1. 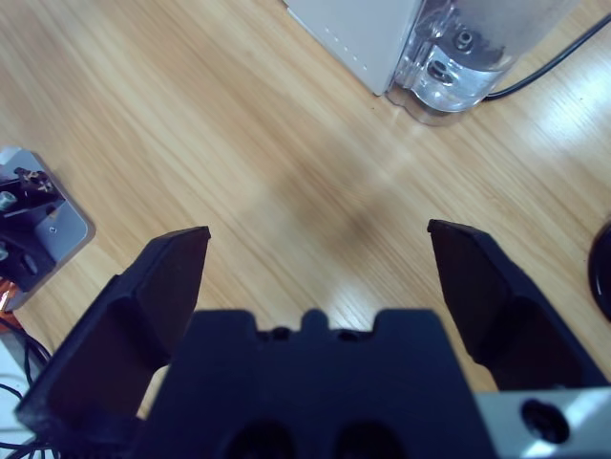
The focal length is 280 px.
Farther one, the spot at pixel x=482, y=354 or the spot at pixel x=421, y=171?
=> The spot at pixel x=421, y=171.
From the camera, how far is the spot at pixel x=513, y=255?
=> 24.8 cm.
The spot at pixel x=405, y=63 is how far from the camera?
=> 21.8 cm.
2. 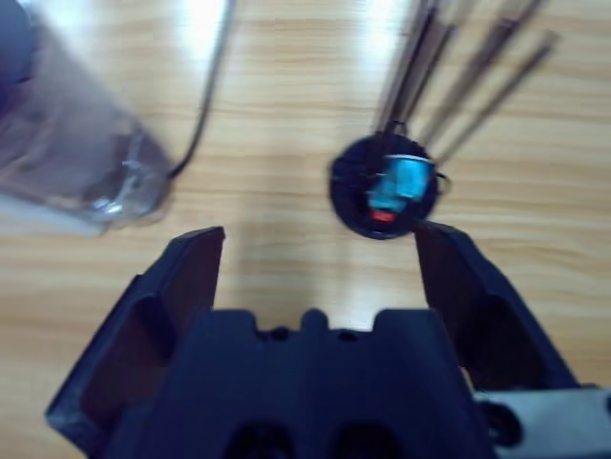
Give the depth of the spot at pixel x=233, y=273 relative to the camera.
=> 28.1 cm.
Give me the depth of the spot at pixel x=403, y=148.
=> 28.6 cm.
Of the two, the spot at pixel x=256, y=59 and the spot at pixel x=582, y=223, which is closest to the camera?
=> The spot at pixel x=582, y=223.
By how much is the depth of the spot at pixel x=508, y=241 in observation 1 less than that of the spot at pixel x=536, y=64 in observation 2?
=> 5.8 cm.
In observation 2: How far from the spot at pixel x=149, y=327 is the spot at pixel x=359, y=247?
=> 22.5 cm.
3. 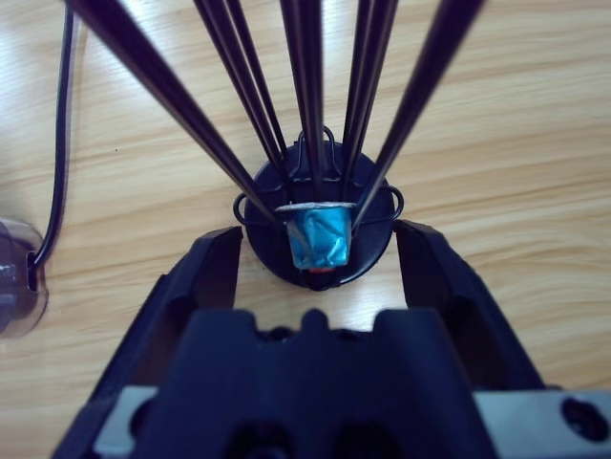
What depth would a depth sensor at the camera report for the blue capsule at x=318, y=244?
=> 13.5 cm.
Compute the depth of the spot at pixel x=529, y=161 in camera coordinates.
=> 21.5 cm.
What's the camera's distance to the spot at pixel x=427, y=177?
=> 21.6 cm.
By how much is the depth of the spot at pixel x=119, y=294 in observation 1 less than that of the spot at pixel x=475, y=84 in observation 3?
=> 15.3 cm.
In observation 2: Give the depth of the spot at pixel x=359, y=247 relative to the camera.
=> 28.1 cm.
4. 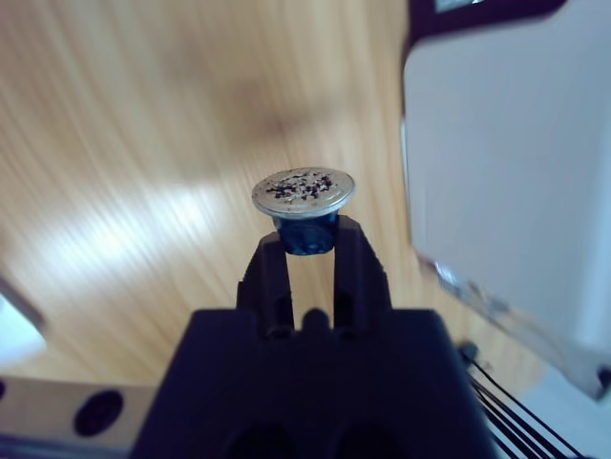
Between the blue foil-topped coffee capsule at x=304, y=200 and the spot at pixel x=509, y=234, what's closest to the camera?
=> The blue foil-topped coffee capsule at x=304, y=200.
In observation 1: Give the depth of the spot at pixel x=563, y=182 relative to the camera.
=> 25.3 cm.
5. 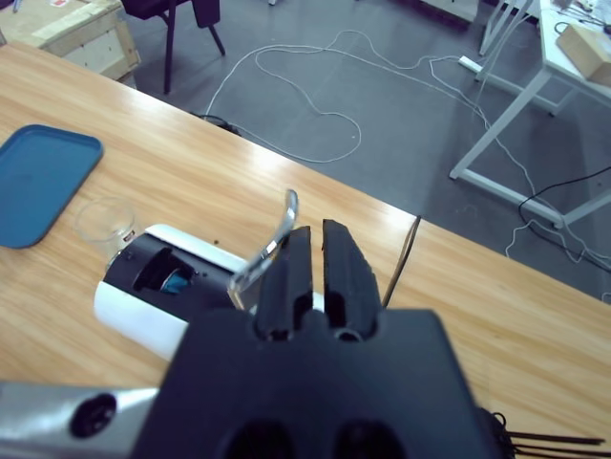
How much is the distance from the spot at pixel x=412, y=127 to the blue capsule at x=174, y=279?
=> 208.9 cm.
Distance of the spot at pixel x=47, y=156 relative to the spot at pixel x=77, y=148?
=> 4.9 cm.
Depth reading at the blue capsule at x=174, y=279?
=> 23.6 cm.
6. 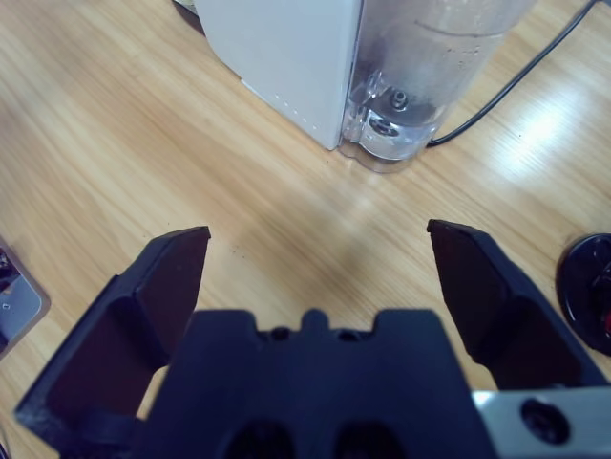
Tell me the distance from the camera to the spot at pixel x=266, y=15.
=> 19.6 cm.
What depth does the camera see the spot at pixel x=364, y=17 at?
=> 15.0 cm.
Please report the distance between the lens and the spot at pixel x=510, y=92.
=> 30.0 cm.
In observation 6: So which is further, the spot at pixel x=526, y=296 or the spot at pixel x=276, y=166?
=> The spot at pixel x=276, y=166.
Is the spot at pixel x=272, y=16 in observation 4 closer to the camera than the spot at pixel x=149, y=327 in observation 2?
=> No.
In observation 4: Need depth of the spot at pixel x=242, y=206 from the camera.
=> 19.0 cm.
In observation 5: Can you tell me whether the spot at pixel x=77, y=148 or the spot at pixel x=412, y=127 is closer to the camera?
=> The spot at pixel x=77, y=148.
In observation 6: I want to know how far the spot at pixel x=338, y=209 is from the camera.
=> 26.4 cm.
